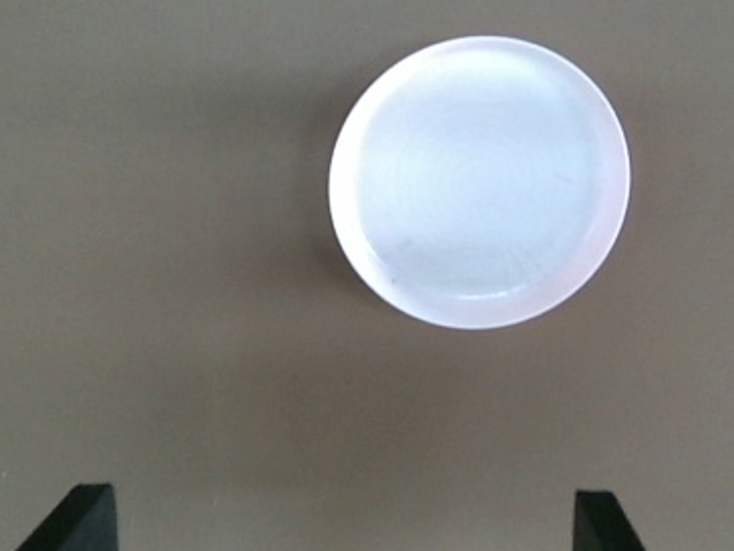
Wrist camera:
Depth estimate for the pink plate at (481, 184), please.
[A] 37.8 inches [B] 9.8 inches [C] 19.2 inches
C
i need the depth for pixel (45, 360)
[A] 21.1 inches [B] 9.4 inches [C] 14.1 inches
A
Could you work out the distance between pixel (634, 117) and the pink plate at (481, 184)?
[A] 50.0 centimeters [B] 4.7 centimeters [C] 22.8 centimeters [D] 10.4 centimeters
D
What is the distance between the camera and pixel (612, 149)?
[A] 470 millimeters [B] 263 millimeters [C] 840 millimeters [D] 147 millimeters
A
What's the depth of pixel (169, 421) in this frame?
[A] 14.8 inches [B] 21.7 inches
B
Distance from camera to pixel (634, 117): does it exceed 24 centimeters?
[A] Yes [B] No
A
